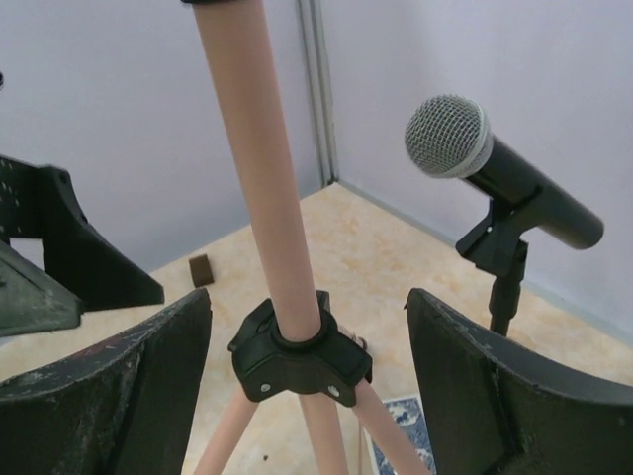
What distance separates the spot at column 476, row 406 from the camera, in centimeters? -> It's 8.6 cm away.
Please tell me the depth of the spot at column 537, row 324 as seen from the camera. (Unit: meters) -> It's 0.510 m away.
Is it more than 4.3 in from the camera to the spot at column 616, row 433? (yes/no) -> No
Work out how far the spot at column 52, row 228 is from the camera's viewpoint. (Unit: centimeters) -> 27.8 cm from the camera.
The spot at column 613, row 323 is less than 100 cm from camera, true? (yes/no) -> Yes
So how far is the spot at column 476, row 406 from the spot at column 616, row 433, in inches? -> I'd say 1.6 in.
